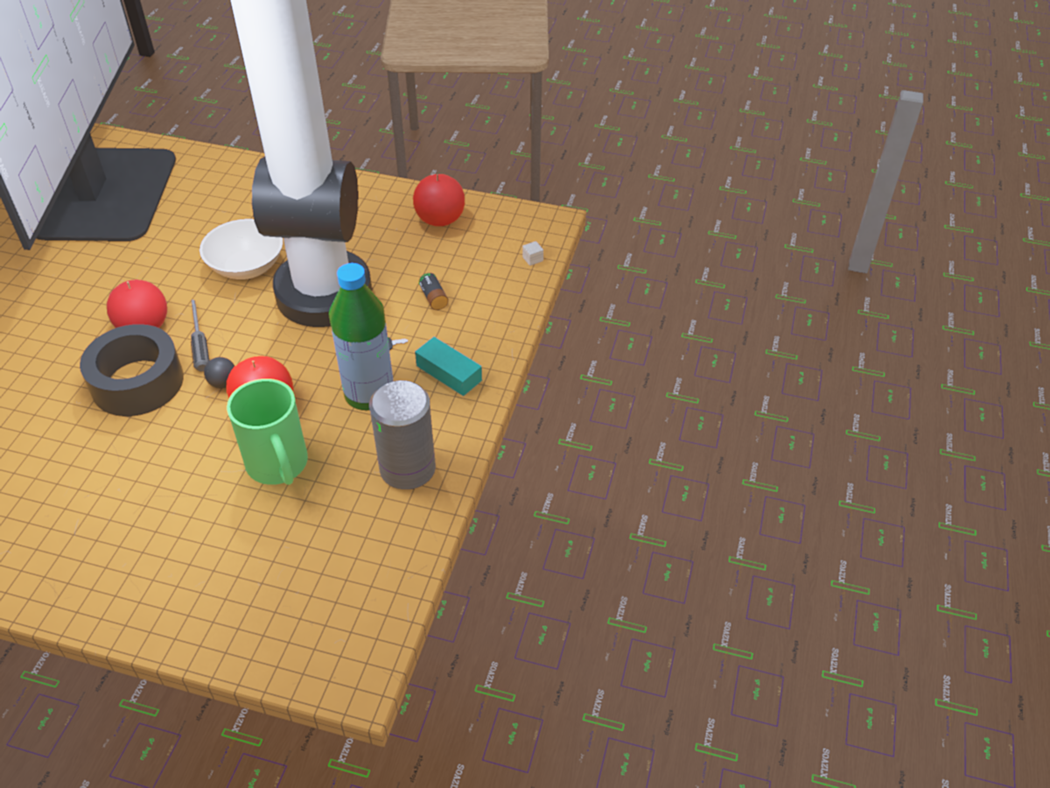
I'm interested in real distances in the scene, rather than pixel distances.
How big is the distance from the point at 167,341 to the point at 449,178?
1.517 ft

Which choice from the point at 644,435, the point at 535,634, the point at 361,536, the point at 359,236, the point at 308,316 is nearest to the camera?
the point at 361,536

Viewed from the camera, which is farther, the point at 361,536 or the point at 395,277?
the point at 395,277

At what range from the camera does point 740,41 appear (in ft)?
12.109

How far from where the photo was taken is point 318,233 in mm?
1291

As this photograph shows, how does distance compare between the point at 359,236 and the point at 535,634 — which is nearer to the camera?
the point at 359,236

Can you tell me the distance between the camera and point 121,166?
1614mm

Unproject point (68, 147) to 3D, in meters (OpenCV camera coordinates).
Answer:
(-0.627, -0.339, 1.440)

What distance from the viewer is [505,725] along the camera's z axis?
1.989m

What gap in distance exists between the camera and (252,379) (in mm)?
1234

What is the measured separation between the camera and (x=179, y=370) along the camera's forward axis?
131.3 cm

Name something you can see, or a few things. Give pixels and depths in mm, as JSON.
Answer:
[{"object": "battery", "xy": [433, 291], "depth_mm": 1404}, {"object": "cube", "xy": [533, 253], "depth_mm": 1465}]

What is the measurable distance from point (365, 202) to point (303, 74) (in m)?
0.427

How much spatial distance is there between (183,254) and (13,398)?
315 mm

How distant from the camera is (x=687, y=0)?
3888 mm

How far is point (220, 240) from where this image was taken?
1476 millimetres

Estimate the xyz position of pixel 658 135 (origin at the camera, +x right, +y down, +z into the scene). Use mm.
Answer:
(421, -815, 3302)

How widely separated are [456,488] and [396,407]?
13.7cm
